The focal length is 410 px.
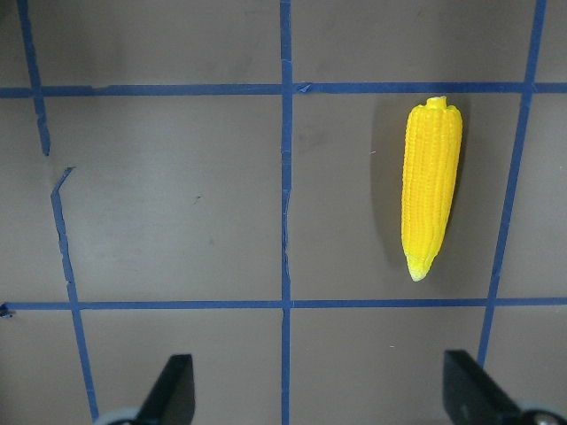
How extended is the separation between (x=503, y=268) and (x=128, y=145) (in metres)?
0.426

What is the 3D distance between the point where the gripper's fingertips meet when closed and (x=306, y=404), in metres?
0.405

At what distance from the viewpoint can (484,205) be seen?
43.7cm

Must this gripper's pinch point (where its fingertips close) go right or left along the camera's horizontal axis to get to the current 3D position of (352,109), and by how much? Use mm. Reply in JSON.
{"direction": "right", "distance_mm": 54}

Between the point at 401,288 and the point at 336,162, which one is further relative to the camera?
the point at 401,288

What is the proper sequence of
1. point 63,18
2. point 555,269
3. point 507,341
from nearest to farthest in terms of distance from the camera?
point 63,18 < point 555,269 < point 507,341

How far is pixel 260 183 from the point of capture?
42.8 cm

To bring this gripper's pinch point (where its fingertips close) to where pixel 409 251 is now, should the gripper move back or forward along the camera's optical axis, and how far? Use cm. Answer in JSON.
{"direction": "forward", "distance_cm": 25.8}

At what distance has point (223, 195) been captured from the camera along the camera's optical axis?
1.417 ft

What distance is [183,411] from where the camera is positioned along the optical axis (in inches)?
5.18

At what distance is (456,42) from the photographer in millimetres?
385

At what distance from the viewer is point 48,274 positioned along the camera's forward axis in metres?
0.461

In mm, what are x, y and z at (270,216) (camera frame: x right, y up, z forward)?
(-15, -3, 440)

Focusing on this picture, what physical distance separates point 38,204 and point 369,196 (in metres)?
0.350

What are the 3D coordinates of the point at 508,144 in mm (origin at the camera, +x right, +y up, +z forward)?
(227, 70, 416)

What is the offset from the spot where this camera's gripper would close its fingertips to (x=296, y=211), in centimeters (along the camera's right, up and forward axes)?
(0.0, 6.1, 27.8)

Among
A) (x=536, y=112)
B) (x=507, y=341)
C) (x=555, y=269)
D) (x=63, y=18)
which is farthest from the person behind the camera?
(x=507, y=341)

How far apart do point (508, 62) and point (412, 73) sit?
0.091 m

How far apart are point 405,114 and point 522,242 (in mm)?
197

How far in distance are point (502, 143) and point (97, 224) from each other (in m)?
0.431

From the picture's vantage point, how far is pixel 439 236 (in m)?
0.406

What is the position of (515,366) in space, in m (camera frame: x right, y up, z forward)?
(0.284, -0.188, 0.504)

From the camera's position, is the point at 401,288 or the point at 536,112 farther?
the point at 401,288

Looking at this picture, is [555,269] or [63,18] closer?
[63,18]

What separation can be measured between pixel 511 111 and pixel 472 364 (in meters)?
0.353

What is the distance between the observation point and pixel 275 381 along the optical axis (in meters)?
0.509

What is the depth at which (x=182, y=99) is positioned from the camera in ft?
1.315
